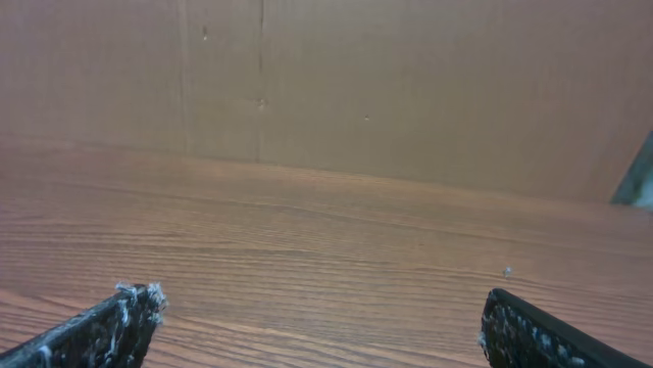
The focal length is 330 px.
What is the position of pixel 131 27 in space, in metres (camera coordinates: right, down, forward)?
(-0.335, -0.271, 0.571)

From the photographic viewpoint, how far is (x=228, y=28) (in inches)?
21.95

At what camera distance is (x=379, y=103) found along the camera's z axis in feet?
1.91

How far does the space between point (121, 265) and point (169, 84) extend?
1.210 ft

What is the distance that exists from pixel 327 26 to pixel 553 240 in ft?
1.57

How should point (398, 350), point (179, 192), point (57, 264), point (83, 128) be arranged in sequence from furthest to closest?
point (83, 128) > point (179, 192) > point (57, 264) > point (398, 350)

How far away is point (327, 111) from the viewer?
0.60 meters

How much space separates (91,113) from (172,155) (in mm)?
180

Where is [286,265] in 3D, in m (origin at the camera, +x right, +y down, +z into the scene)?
(-0.044, 0.096, 0.387)

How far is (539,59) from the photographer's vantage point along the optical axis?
52.7cm

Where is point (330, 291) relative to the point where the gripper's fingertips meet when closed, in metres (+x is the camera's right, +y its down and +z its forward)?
(0.007, 0.082, 0.259)

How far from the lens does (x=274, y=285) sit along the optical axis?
0.36m

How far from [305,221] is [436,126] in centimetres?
29.6

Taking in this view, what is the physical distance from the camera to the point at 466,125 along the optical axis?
58.1 cm

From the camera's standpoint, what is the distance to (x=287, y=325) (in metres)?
0.31

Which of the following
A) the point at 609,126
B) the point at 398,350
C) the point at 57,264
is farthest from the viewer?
the point at 609,126

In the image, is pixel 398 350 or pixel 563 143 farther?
pixel 563 143

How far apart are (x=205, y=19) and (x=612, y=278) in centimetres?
70.2

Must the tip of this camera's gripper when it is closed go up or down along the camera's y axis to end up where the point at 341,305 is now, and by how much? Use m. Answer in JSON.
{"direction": "down", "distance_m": 0.090}

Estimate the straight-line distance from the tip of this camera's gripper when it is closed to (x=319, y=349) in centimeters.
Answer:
22.6

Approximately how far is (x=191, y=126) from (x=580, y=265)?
0.66 meters

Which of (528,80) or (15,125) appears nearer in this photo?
(528,80)

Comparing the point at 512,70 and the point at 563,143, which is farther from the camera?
the point at 563,143

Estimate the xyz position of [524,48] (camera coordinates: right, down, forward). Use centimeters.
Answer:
(32.1, -21.3, 52.3)

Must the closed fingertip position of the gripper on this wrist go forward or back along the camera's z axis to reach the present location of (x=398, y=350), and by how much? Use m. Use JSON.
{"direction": "forward", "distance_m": 0.202}

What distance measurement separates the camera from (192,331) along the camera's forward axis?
0.968 feet

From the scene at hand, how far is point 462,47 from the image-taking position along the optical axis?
532 millimetres
